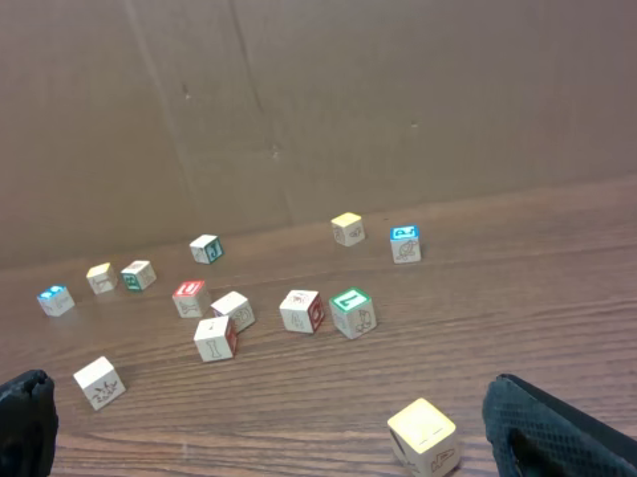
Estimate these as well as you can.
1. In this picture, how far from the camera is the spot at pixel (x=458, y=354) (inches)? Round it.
Approx. 14 inches.
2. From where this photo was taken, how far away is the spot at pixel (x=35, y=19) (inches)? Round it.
Approx. 23 inches.
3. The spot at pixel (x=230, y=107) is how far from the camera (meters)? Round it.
Approx. 0.59 meters.
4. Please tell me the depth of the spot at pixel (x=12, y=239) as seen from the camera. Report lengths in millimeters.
Approx. 799 millimeters.
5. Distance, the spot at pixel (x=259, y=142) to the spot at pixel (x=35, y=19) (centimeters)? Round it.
Approx. 37 centimeters.
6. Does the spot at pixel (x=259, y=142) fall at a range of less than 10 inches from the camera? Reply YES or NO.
NO.
